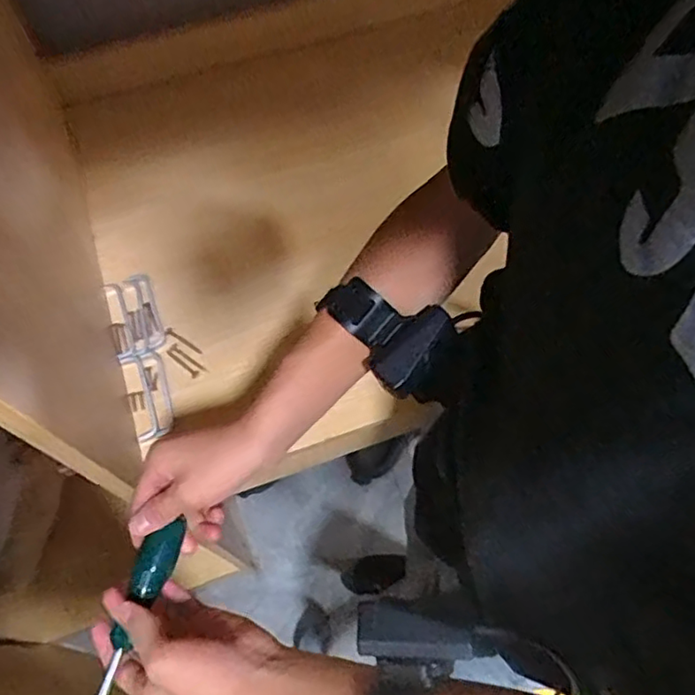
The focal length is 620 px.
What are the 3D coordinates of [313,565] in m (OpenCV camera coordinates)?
(-0.068, 0.438, 1.239)

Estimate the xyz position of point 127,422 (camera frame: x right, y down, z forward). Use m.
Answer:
(-0.230, 0.078, 0.645)

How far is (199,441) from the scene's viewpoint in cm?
45.5

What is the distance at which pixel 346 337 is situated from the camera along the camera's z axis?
1.494 feet

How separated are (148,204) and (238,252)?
0.430 feet

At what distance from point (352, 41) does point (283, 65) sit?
102 millimetres

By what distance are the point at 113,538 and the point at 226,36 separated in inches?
36.36

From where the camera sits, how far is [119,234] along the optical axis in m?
0.74

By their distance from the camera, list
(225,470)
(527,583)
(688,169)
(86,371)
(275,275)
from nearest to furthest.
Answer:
(688,169), (527,583), (225,470), (86,371), (275,275)

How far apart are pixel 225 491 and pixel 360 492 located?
884mm

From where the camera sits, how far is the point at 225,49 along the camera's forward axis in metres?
0.81

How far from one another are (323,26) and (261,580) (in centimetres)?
99.7

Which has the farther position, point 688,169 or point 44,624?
point 44,624

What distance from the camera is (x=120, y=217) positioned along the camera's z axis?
74.9 cm

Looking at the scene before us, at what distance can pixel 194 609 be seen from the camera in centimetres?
48.3

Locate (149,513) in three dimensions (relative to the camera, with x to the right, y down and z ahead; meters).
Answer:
(-0.148, 0.124, 0.462)

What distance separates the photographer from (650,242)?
21.9cm

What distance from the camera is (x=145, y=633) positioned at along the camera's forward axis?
1.349ft

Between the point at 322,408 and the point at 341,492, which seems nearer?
the point at 322,408

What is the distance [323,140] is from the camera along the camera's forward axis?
81.2 centimetres

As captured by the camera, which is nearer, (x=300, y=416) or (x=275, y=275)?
(x=300, y=416)

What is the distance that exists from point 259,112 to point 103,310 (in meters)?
0.33

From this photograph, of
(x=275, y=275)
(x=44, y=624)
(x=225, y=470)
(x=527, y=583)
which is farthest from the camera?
(x=44, y=624)
